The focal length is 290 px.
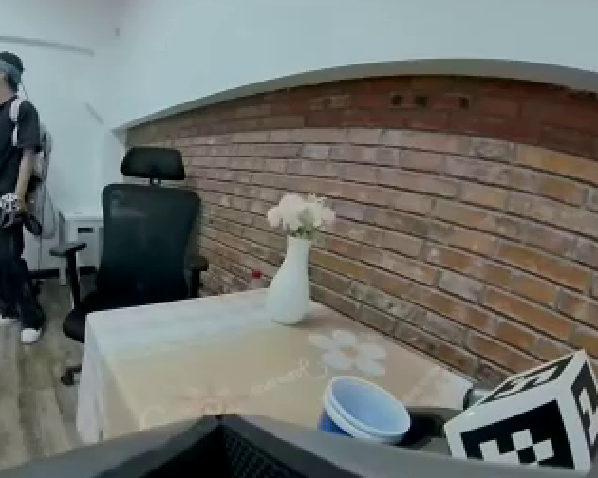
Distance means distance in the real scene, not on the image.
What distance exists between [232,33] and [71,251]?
1.132 metres

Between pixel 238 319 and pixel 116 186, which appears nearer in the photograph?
pixel 238 319

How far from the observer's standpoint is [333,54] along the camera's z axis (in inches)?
32.07

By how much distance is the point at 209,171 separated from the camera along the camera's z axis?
142.0 cm

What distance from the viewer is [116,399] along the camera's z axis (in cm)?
32.9

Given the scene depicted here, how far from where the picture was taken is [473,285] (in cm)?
73.1

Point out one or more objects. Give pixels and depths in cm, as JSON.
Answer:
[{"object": "black office chair", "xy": [149, 239], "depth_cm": 130.9}]

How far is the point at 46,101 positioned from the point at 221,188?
1951 millimetres

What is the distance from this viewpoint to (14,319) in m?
1.243

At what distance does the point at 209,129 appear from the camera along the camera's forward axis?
142.9cm

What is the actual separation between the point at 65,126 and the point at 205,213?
1.775 metres

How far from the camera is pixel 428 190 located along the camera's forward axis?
812 millimetres

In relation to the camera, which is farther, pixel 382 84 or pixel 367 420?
pixel 382 84

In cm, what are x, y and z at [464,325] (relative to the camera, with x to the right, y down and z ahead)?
(44.7, 21.3, 73.6)

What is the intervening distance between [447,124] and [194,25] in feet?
4.213

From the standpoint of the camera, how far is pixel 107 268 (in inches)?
48.49

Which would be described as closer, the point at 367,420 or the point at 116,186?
the point at 367,420

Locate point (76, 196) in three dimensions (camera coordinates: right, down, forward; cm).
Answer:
(-194.7, -45.1, 207.3)
